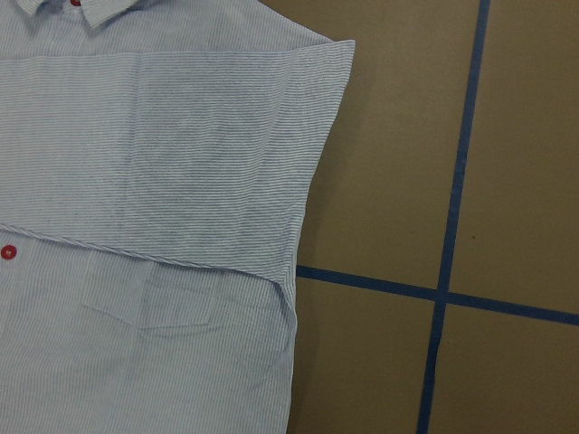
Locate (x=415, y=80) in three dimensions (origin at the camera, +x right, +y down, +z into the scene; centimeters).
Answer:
(11.6, -12.6, 38.9)

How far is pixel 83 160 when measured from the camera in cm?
36.7

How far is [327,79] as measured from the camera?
14.71 inches

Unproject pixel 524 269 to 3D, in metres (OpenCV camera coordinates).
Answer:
(0.208, 0.048, 0.371)

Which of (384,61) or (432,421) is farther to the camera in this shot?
(384,61)

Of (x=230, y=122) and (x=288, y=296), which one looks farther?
(x=230, y=122)

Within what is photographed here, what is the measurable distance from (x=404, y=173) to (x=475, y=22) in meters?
0.164

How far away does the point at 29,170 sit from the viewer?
0.365 meters

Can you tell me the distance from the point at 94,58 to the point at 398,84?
28.0cm

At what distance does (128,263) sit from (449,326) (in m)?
0.281

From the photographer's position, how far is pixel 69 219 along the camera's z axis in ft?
1.179

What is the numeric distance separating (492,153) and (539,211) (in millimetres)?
67

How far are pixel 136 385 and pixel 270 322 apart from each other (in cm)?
12.3

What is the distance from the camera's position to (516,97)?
1.278 feet

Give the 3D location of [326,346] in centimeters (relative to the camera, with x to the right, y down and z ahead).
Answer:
(3.0, 11.3, 35.9)

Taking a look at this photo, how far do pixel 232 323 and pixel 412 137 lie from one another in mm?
230

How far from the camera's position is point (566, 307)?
1.209 feet

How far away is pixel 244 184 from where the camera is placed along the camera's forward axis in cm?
36.6

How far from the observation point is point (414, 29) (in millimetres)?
395

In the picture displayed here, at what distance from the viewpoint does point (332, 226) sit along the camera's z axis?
37.2 cm
